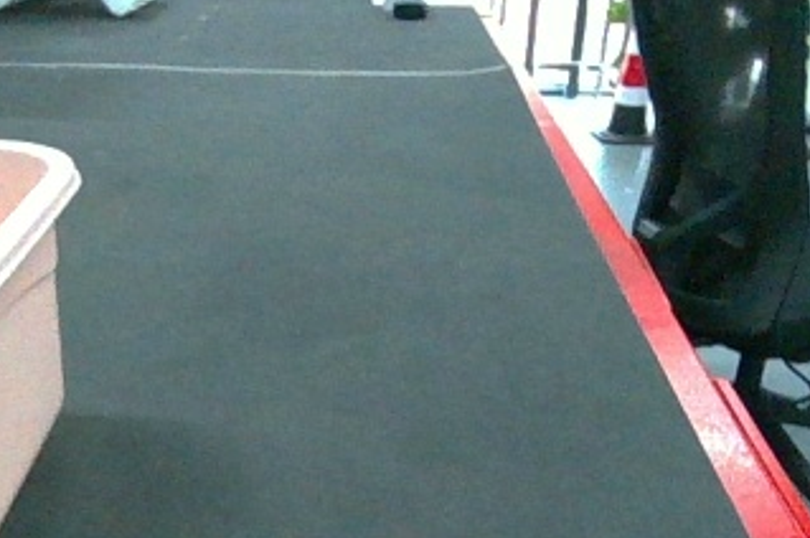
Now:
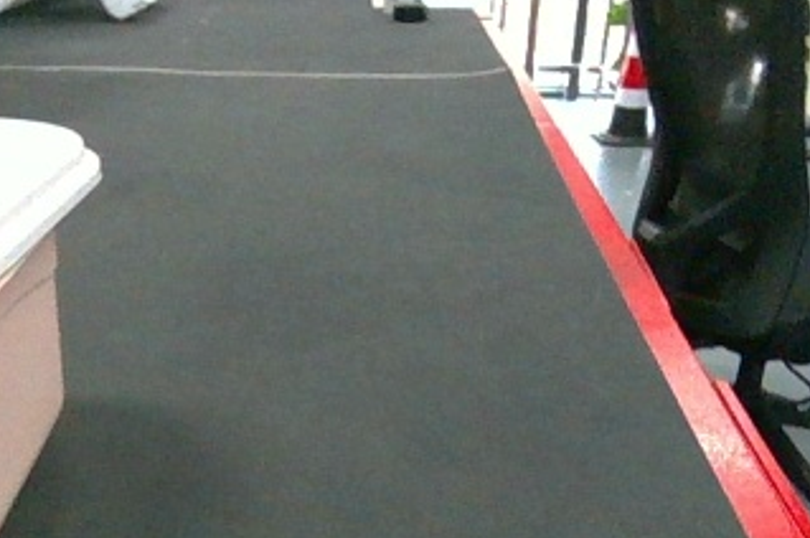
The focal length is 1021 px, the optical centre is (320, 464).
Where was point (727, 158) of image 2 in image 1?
[727, 156]
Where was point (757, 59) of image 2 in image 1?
[758, 57]
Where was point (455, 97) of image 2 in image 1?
[456, 95]
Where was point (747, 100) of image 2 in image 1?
[747, 98]
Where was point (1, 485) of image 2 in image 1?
[0, 483]
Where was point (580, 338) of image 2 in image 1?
[580, 336]
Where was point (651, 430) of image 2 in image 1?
[652, 428]
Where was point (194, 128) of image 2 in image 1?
[193, 125]
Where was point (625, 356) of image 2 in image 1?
[626, 354]
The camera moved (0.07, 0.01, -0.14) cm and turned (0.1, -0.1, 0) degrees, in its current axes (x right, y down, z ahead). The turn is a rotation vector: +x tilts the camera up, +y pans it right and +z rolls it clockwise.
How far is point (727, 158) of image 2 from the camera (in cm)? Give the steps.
Match in image 1: (727, 156)
Lens distortion: small
Corrected for the turn = (727, 156) rotated by (-0.1, 0.1, 0) degrees = (729, 158)
Parallax in x = 729 - 727 = 2 px, too small to triangulate
Estimated depth ≈ 162.5 cm
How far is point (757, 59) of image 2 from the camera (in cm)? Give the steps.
Match in image 1: (758, 57)
Lens distortion: small
Corrected for the turn = (758, 57) rotated by (-0.1, 0.1, 0) degrees = (760, 59)
Parallax in x = 760 - 757 = 3 px, too small to triangulate
Estimated depth ≈ 145.8 cm
